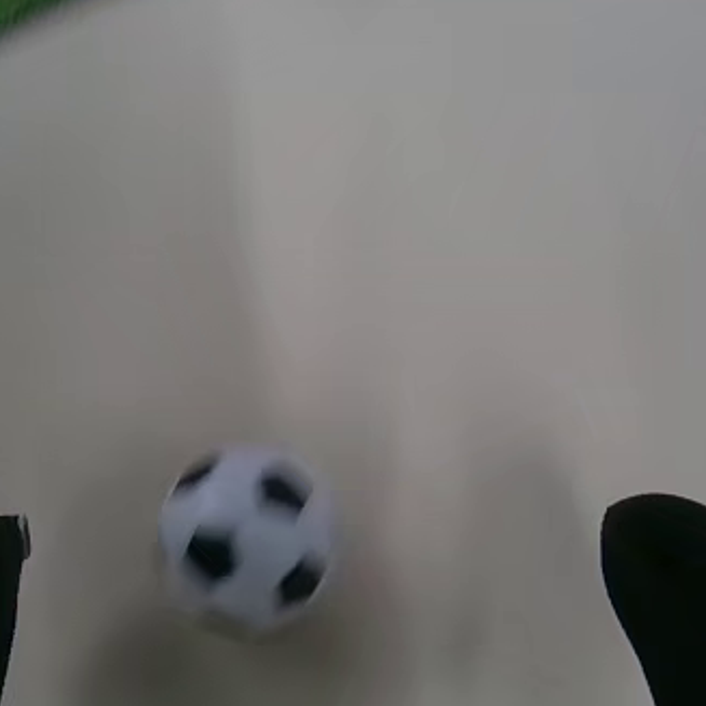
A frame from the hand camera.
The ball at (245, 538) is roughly 0.024 meters across.
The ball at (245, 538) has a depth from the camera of 0.117 meters.
